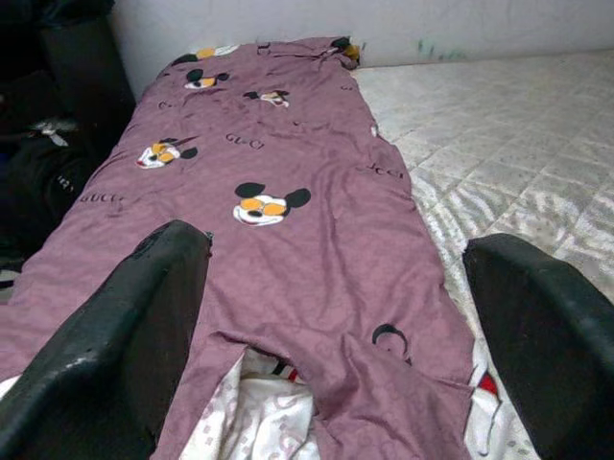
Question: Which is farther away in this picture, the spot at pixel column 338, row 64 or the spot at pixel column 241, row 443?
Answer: spot at pixel column 338, row 64

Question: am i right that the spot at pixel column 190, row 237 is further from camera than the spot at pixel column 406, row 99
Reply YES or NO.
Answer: NO

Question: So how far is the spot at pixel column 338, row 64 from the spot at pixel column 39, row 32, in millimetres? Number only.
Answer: 772

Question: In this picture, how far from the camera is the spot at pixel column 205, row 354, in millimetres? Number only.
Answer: 331

